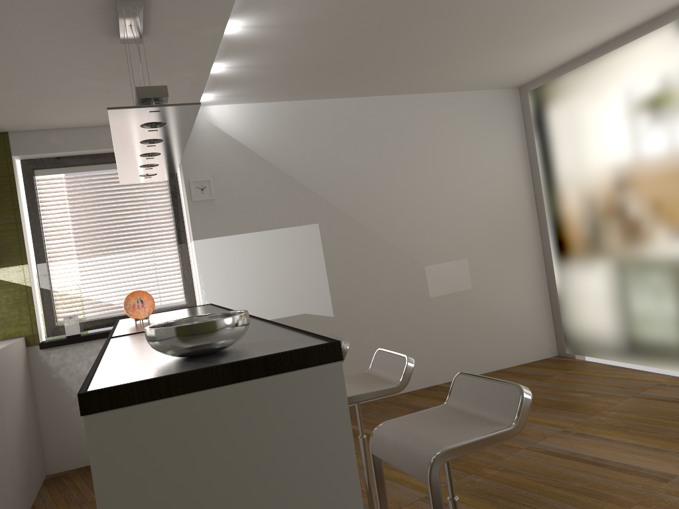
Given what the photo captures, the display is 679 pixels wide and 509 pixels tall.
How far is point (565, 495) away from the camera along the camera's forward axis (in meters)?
2.94

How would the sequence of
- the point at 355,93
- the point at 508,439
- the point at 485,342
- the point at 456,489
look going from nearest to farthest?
the point at 508,439
the point at 456,489
the point at 355,93
the point at 485,342

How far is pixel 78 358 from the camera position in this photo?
4639mm

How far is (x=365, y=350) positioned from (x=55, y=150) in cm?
307

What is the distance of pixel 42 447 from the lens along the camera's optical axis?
4529mm

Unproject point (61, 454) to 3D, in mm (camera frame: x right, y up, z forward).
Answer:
(-2161, -1558, 4569)

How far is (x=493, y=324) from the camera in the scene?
5754mm

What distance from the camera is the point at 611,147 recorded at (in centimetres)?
493

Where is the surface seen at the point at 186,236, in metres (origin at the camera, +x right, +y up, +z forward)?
(-1.39, 0.17, 5.36)

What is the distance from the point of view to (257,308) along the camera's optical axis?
197 inches

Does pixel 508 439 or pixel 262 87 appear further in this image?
pixel 262 87

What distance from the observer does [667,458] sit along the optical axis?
10.5ft

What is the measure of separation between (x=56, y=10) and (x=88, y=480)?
3209 millimetres

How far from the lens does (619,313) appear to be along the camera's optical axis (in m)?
5.11

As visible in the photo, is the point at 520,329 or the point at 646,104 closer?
the point at 646,104

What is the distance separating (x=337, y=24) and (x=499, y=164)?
2.82 metres

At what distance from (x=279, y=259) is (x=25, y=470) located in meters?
2.41

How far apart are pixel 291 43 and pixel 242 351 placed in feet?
8.76

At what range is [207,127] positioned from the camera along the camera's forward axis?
4939 millimetres

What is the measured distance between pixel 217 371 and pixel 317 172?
389 centimetres

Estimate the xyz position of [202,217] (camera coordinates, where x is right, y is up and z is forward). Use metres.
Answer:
(-1.14, 0.31, 4.89)

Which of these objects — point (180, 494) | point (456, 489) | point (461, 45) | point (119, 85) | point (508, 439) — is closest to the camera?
point (180, 494)

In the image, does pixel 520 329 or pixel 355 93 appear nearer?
pixel 355 93
